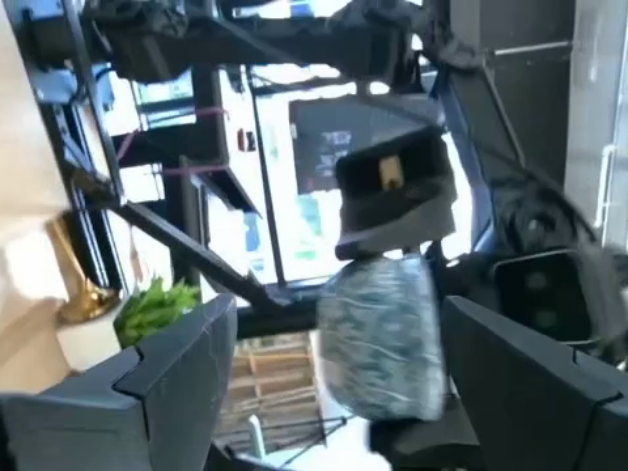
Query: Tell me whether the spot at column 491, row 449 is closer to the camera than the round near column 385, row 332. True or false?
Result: true
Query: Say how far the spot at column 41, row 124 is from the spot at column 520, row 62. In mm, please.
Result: approximately 3429 millimeters
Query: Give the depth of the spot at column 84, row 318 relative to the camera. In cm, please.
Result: approximately 44.5 centimeters
